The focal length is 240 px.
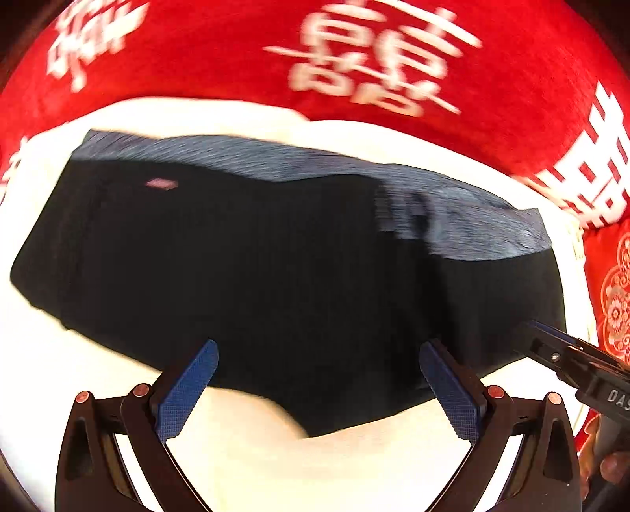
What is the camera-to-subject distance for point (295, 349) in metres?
0.165

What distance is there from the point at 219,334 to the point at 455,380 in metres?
0.151

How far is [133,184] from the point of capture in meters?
0.177

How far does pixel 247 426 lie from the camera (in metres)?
0.156

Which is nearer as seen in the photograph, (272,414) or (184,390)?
(184,390)

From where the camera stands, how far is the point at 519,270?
20.4 cm

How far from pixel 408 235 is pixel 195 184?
7.53 inches

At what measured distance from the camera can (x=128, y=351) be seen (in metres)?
0.147

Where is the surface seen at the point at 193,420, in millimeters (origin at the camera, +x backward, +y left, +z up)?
(-149, 99, -122)

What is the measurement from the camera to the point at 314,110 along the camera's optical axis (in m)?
0.236

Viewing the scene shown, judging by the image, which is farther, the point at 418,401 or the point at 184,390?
the point at 418,401

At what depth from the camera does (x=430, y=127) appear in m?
0.228

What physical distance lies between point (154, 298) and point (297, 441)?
6.33 inches

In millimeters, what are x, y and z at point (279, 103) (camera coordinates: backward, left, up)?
(-228, 43, 186)

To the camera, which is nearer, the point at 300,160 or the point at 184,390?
the point at 184,390

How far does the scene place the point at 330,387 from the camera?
0.527ft

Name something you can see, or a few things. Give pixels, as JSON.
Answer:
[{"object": "cream cushion", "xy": [79, 373]}]

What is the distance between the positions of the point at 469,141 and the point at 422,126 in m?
0.067
